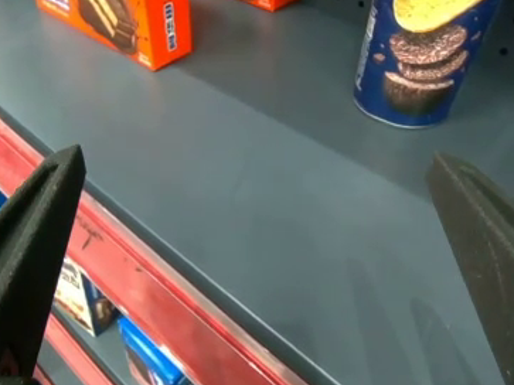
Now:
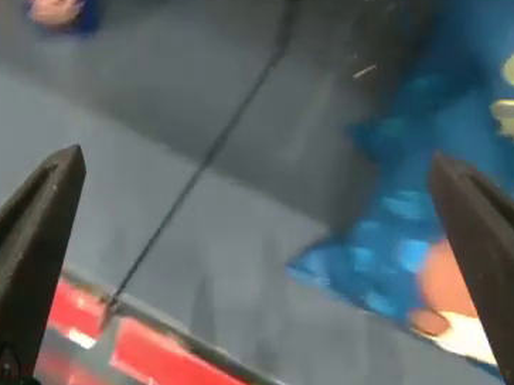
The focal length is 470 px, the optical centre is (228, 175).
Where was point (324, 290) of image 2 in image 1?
out of view
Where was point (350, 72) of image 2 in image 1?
out of view
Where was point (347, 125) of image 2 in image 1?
out of view
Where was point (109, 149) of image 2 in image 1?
hidden
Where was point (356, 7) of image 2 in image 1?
out of view
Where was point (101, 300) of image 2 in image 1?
out of view
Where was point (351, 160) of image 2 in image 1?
out of view
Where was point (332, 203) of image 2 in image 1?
out of view
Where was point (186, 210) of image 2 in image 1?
out of view
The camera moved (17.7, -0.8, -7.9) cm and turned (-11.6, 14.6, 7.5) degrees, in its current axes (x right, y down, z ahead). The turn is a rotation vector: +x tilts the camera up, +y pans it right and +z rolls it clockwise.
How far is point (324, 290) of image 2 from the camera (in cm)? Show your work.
Match in image 1: out of view, so can't triangulate
Depth ≈ 33.5 cm
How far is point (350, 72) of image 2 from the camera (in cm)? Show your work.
Match in image 1: out of view, so can't triangulate
Depth ≈ 46.2 cm
